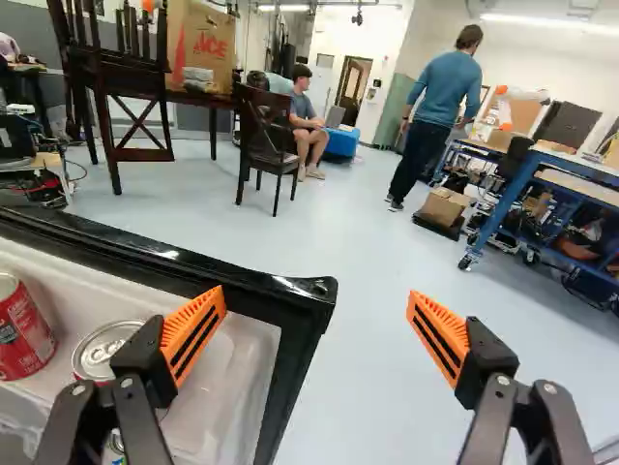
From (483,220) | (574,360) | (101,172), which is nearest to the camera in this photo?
(574,360)

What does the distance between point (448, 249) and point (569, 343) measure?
1031 millimetres

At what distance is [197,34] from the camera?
181.9 centimetres

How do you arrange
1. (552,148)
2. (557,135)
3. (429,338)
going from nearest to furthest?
1. (429,338)
2. (552,148)
3. (557,135)

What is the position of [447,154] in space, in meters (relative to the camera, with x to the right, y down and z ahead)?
(2.275, -1.565, 4.096)

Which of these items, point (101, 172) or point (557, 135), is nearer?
point (101, 172)

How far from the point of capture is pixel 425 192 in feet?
12.66

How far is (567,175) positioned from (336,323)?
184.2 centimetres

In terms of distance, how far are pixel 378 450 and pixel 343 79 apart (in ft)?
24.92

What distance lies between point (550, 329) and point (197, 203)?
2.71 m

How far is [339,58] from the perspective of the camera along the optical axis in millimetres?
6179

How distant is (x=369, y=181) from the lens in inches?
144.05

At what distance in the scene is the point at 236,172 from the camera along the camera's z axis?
104.02 inches

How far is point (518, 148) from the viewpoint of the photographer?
3021mm

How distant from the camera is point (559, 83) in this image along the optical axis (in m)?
4.87

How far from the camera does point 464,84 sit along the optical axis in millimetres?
2121

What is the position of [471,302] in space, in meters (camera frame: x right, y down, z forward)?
(1.034, 0.410, 1.566)

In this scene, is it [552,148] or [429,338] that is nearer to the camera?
[429,338]

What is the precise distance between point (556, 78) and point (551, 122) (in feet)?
3.01

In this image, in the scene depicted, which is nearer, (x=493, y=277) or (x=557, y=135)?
(x=493, y=277)

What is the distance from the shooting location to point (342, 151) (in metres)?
4.13

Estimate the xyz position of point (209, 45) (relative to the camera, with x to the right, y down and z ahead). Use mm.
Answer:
(-932, -1668, 1912)

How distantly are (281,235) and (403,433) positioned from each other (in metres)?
1.31
